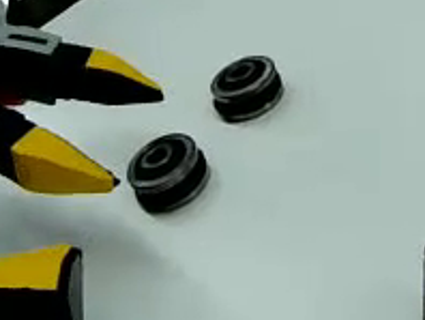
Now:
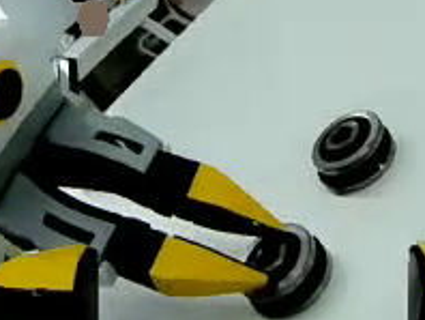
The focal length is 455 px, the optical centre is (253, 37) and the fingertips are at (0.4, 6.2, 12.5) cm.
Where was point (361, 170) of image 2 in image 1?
[250, 103]
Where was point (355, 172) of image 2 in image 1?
[244, 104]
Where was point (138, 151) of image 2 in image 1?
[43, 43]
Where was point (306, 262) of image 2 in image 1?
[188, 165]
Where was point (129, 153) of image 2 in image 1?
[36, 45]
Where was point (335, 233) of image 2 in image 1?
[218, 151]
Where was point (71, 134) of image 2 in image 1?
out of view
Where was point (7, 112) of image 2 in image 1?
out of view
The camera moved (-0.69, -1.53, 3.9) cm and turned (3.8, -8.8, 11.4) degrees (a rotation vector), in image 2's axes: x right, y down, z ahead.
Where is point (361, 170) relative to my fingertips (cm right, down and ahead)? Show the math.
Match in image 1: (250, 103)
Lens distortion: too large to triangulate
Estimated depth ~ 21.1 cm
Right of the camera ~ 5.3 cm
Down from the camera ~ 6.5 cm
Offset = (right, down, depth) - fingertips = (5.3, 6.5, 21.1) - (0.4, 6.2, 12.5) = (4.9, 0.3, 8.6) cm
Between the fingers? no
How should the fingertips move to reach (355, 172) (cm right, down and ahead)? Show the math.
Match in image 1: (244, 104)
Lens distortion: too large to triangulate
Estimated depth ~ 21.2 cm
Right of the camera ~ 5.0 cm
Down from the camera ~ 6.6 cm
Offset = (right, down, depth) - fingertips = (5.0, 6.6, 21.2) - (0.4, 6.2, 12.5) = (4.6, 0.4, 8.7) cm
Between the fingers? no
